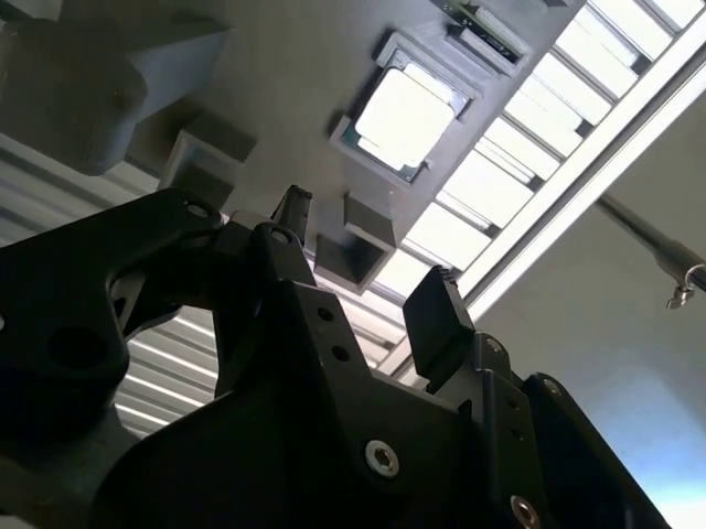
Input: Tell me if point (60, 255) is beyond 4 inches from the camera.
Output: no
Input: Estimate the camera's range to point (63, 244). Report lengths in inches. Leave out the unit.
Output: 3.0
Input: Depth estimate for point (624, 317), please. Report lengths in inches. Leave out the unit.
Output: 54.8
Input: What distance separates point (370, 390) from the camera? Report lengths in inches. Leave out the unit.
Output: 2.9
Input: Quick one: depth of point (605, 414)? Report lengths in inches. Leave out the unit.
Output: 65.1
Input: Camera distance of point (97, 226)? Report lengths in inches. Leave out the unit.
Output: 3.3
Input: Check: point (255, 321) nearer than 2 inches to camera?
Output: no
